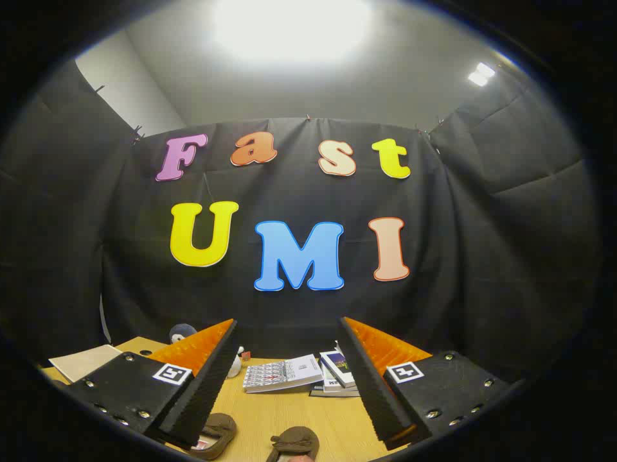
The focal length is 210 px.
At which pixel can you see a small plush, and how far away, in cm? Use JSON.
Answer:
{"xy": [183, 332], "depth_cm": 50.6}

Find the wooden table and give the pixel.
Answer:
(284, 420)

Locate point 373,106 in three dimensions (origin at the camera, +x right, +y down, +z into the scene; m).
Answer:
(0.776, -1.621, 1.923)

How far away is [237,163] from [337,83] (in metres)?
1.750

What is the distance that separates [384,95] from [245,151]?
6.277 feet

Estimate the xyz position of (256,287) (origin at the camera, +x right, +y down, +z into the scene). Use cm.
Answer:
(-20.4, 25.7, 78.3)

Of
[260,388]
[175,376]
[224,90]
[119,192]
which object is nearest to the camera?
[175,376]

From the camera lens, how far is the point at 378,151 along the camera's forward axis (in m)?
0.969

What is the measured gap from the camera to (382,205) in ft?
2.938

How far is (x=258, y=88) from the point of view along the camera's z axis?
174.1 centimetres

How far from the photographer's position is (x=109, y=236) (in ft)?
2.495

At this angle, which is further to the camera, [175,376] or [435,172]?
[435,172]

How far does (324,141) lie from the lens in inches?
38.38

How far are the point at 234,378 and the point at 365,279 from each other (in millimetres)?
662

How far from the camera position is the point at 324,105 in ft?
6.475

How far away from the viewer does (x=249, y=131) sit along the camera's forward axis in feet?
3.245

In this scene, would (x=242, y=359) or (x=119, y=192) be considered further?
(x=119, y=192)

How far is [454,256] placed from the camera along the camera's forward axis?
2.563 ft

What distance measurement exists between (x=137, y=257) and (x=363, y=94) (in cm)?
257.0
